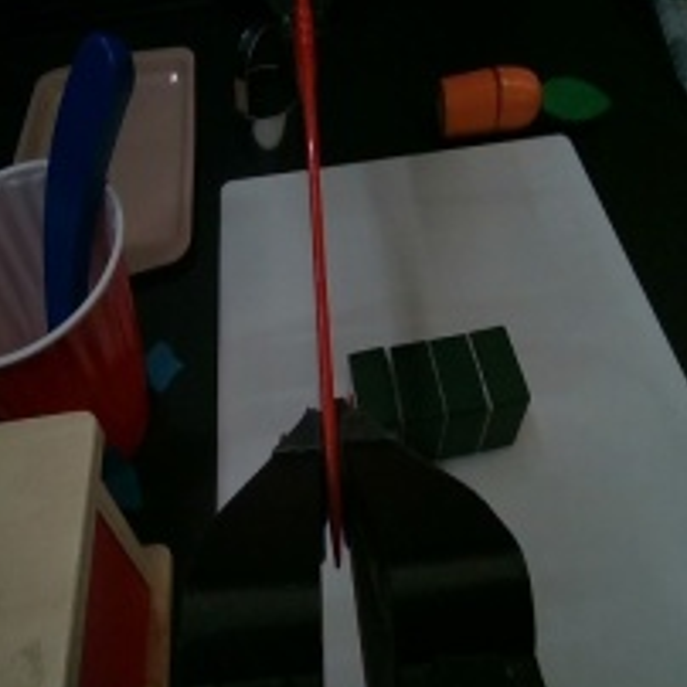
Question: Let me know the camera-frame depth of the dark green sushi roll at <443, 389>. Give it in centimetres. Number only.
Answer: 25.6

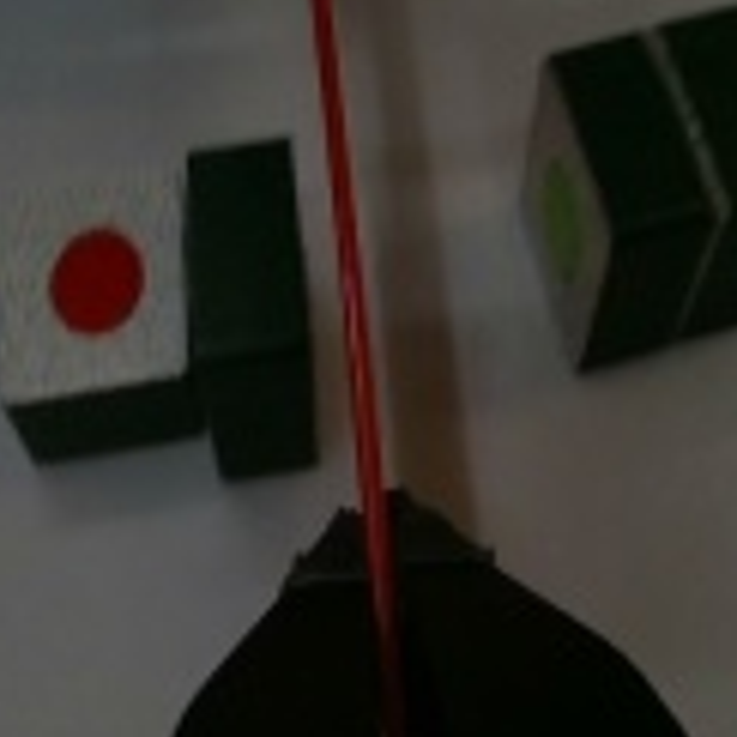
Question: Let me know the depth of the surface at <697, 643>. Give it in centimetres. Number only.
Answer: 18.5

